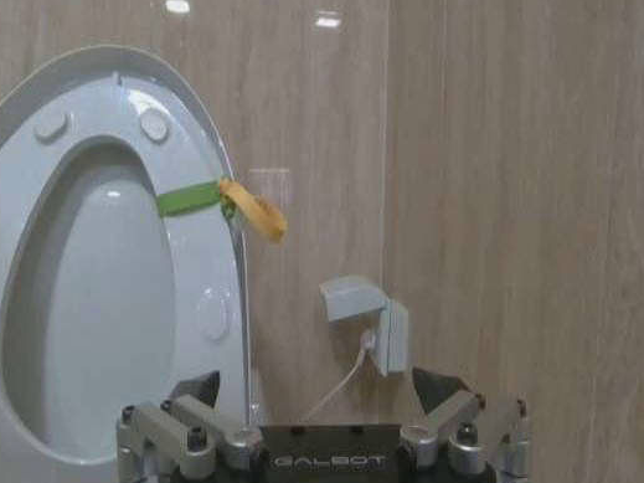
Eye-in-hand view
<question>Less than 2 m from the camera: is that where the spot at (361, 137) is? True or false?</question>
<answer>True.</answer>
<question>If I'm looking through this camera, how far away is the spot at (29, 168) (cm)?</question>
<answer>49.1 cm.</answer>
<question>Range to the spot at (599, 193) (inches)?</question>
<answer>13.9 in.</answer>
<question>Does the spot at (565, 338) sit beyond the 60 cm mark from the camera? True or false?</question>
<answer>False.</answer>
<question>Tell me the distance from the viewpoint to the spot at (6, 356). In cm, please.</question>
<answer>46.1 cm.</answer>
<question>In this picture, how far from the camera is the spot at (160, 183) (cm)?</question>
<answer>50.4 cm.</answer>
